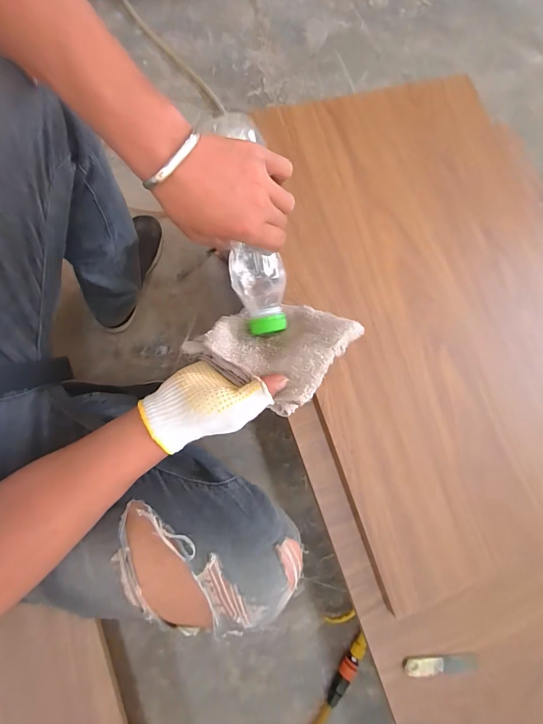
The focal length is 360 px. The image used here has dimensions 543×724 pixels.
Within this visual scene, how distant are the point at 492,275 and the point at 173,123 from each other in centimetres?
50.0

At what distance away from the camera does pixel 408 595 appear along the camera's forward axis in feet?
1.43

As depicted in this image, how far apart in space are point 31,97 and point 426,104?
1.970ft

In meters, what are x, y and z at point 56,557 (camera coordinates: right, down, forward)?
(-0.197, 0.179, 0.328)

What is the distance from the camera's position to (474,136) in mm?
611

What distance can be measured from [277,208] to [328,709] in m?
0.80

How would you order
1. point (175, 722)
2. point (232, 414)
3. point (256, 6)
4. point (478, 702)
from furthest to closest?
point (256, 6) → point (175, 722) → point (478, 702) → point (232, 414)

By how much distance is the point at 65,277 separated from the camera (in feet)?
2.32

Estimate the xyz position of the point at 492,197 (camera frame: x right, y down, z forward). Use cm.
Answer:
(36.6, -27.2, 59.3)

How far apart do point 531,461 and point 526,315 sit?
21.1 cm

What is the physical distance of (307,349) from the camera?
359 millimetres

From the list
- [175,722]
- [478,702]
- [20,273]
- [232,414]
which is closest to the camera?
[232,414]

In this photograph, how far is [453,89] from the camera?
62.4cm

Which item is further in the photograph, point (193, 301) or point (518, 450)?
point (193, 301)

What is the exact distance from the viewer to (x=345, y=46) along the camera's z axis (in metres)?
0.94

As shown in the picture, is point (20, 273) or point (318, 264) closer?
point (20, 273)

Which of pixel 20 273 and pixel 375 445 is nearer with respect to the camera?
pixel 20 273

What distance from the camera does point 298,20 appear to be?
93.4cm

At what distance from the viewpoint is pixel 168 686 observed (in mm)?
608

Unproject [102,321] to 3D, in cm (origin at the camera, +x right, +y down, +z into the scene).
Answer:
(-31.3, -7.5, 66.5)

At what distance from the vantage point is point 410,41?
3.205ft

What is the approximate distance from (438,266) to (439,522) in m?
0.37

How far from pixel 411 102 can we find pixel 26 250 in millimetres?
643
